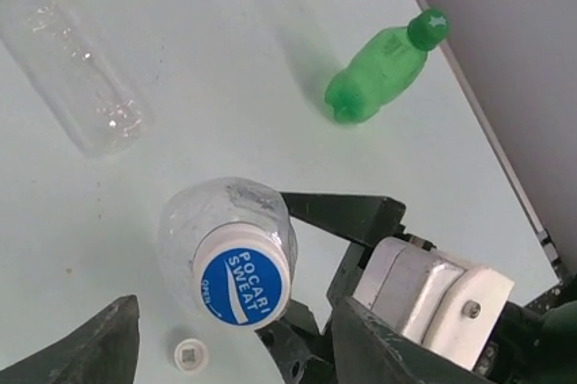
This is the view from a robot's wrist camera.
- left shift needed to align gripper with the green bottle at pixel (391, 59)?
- No.
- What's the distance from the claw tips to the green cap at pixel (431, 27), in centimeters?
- About 40.4 cm.
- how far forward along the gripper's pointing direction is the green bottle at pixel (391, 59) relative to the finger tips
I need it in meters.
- About 0.372 m.
